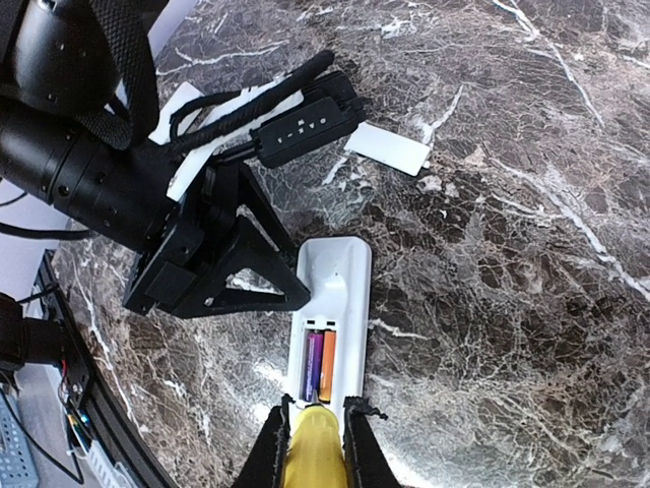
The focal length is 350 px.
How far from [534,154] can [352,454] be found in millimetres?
209

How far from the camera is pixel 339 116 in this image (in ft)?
0.469

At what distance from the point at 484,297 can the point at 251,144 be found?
153 mm

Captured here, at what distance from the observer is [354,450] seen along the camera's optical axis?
66 mm

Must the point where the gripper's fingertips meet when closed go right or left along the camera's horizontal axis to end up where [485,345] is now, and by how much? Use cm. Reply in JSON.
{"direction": "right", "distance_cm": 9.8}

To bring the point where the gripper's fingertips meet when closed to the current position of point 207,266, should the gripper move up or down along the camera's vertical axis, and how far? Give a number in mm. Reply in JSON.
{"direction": "up", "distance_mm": 42}

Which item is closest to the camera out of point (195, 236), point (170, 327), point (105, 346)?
point (195, 236)

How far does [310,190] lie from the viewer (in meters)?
0.260

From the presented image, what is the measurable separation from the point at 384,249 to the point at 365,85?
137 mm

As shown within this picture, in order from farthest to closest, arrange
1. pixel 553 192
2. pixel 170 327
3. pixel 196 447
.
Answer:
pixel 170 327, pixel 196 447, pixel 553 192

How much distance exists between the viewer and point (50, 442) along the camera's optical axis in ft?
1.233

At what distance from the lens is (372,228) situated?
230 mm

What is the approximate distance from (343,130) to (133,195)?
0.329 ft

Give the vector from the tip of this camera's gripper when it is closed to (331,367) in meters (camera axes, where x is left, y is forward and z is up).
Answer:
(-0.009, 0.105, -0.021)

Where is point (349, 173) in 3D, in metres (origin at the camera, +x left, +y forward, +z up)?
(-0.025, 0.247, 0.052)

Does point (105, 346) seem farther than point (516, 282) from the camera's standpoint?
Yes

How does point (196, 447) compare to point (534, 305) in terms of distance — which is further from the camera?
point (196, 447)

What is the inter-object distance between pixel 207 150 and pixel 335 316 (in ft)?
0.399

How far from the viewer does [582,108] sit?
0.176m

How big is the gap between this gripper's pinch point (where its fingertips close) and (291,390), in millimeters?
118

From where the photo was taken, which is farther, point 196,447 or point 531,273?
point 196,447

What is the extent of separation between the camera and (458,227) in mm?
203

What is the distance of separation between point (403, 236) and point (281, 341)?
0.111 metres

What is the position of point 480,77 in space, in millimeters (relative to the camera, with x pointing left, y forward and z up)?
(-122, 216, 123)

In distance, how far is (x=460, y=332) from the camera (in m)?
0.187

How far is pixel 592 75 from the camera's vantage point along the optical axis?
0.573 feet

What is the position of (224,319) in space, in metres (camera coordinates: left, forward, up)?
(0.072, 0.267, -0.060)
